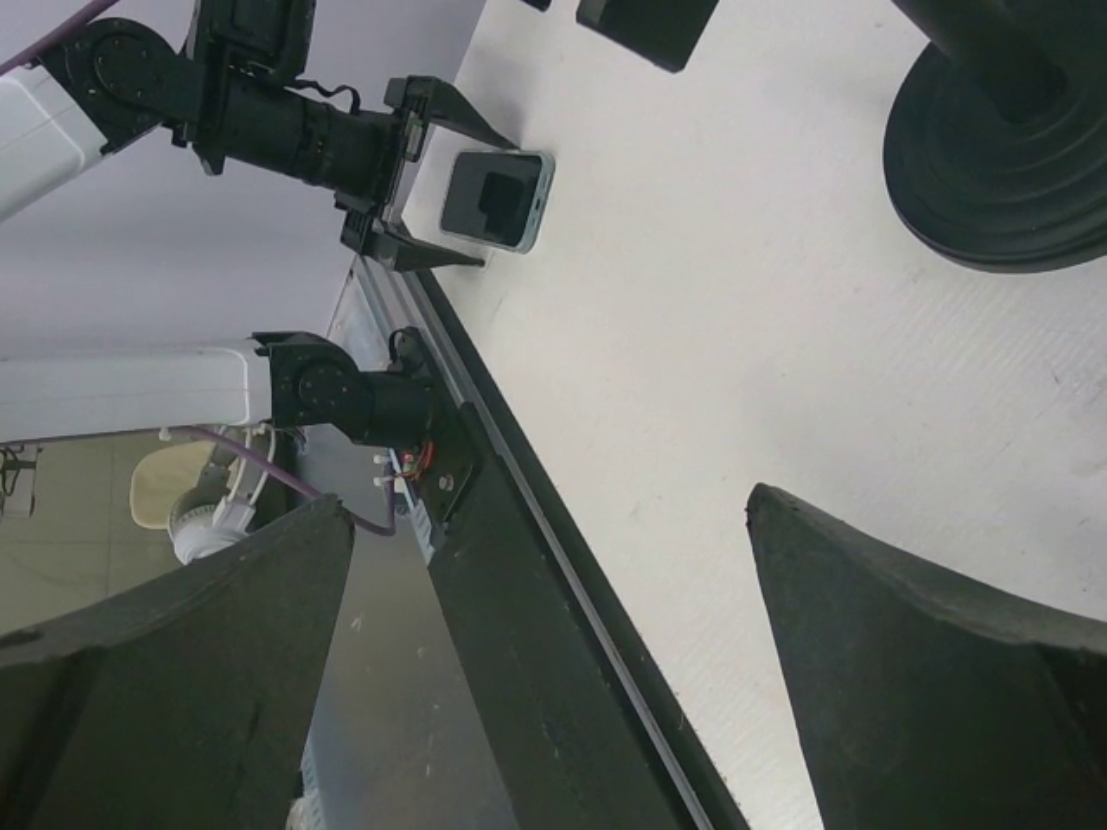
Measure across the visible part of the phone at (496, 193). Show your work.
Physical size ≈ 7.0 cm
Endpoints: (485, 242), (507, 153)
Size in the image = √((507 - 485)² + (242 - 153)²) = 92 px
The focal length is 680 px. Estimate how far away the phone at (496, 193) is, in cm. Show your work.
Distance from the camera = focal length × physical size / size in the image = 680 × 7.0 / 92 = 51.7 cm
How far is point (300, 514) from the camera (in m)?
0.126
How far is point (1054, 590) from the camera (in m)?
0.224
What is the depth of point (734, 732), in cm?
31.7
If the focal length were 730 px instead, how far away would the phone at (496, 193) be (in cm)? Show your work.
Distance from the camera = focal length × physical size / size in the image = 730 × 7.0 / 92 = 55.5 cm
